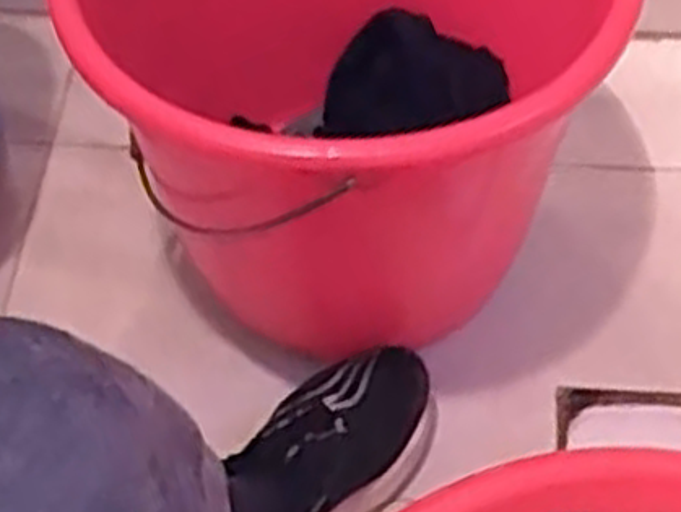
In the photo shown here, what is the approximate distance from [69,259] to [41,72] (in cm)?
19.5

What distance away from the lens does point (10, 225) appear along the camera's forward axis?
3.481ft

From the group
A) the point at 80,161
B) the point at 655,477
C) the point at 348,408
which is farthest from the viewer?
the point at 80,161

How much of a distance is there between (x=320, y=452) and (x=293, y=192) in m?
0.221

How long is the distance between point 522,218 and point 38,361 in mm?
541

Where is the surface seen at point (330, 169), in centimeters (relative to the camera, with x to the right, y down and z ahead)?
(-0.5, -4.6, 61.3)

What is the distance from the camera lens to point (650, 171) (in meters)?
1.012

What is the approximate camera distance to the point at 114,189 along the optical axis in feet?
3.331

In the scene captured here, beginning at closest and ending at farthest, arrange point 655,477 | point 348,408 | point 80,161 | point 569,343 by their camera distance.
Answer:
point 655,477 → point 348,408 → point 569,343 → point 80,161

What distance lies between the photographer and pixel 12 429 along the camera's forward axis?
34.8 centimetres

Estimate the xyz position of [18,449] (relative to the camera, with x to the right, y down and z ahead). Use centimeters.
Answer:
(-9.4, 5.6, 34.6)

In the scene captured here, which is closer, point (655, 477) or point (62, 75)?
point (655, 477)

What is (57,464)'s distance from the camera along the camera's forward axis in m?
0.352

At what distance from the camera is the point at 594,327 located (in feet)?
3.019

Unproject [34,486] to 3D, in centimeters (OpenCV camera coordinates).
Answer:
(-8.9, 6.7, 34.5)

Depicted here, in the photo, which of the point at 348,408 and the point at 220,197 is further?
the point at 348,408

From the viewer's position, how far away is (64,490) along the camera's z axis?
0.350m

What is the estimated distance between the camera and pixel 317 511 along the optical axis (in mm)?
775

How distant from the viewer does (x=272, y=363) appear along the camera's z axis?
961 millimetres

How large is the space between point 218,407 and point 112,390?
0.569 meters

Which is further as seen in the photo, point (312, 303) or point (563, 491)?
point (312, 303)

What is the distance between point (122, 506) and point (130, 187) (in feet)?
2.188

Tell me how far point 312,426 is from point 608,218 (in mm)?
346
